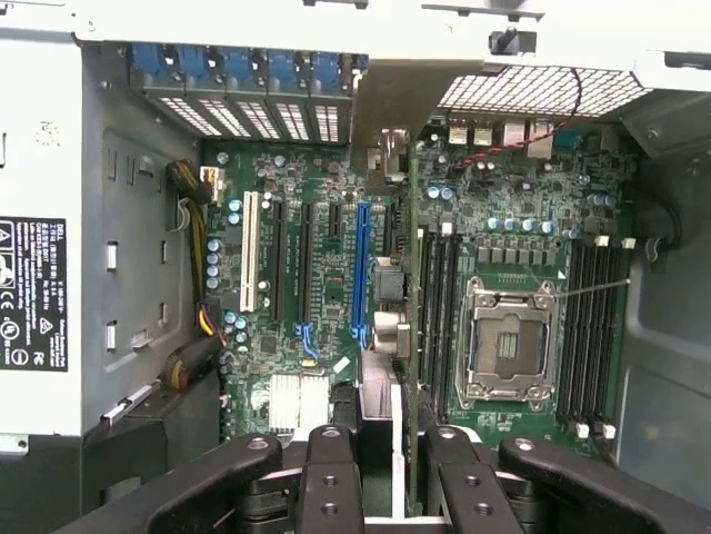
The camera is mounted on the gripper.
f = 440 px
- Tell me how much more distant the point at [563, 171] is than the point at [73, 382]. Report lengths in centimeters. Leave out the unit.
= 14.3
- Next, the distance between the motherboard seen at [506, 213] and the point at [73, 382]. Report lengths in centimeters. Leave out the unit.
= 28.9
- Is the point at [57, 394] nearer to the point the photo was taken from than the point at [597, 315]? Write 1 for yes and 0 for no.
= 1
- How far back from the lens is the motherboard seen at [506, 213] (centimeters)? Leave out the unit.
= 32.8
